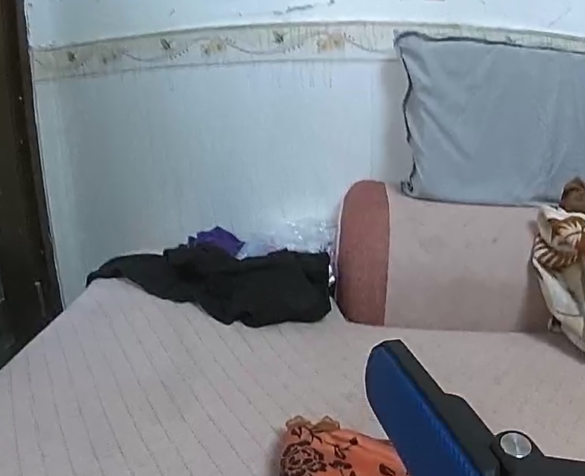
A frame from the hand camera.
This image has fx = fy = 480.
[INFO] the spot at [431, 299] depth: 923 mm
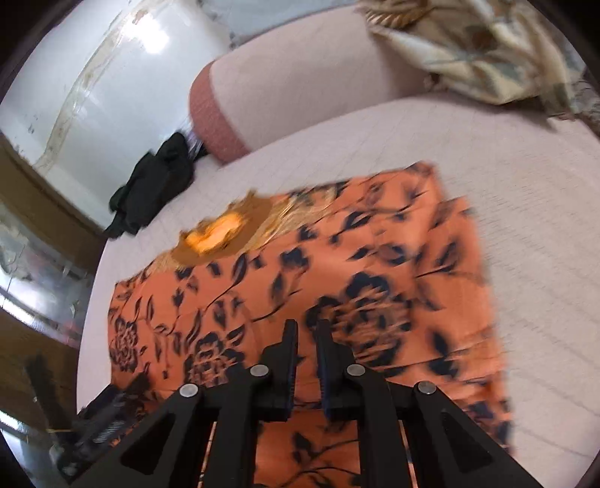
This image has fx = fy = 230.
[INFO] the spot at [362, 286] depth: 150 mm
